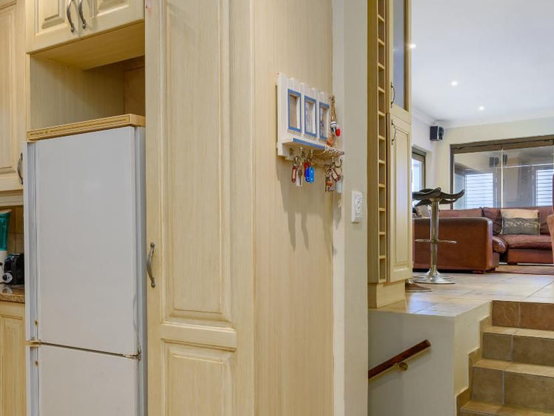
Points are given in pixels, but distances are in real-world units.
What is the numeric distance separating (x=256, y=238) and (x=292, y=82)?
0.54m

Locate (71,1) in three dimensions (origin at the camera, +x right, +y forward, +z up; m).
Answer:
(-0.83, 2.35, 0.83)

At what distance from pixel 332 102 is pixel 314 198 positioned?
372 millimetres

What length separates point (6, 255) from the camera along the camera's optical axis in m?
3.03

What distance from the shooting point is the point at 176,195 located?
6.39 ft

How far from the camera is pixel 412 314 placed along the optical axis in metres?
2.91

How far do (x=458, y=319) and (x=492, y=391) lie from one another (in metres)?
0.51

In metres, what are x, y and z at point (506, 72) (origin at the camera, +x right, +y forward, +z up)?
(2.85, 7.36, 1.66)

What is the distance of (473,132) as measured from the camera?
10.2 m

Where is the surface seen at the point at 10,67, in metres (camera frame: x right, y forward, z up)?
(-1.40, 3.00, 0.73)

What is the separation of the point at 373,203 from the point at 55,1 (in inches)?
67.4

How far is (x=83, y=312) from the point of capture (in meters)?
2.13

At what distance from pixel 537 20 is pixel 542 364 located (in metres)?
3.74

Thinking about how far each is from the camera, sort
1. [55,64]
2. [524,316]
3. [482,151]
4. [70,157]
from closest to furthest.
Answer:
1. [70,157]
2. [55,64]
3. [524,316]
4. [482,151]

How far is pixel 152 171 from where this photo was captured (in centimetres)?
201

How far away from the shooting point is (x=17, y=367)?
2483 millimetres

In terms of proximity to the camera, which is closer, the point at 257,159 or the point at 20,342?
the point at 257,159

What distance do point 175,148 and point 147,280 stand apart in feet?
1.57

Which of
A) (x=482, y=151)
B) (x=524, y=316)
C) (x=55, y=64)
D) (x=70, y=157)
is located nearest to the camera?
(x=70, y=157)

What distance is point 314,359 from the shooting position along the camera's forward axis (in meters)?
2.05

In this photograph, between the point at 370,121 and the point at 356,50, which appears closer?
the point at 356,50

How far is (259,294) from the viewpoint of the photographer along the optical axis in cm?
177

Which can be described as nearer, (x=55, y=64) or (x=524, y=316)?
(x=55, y=64)
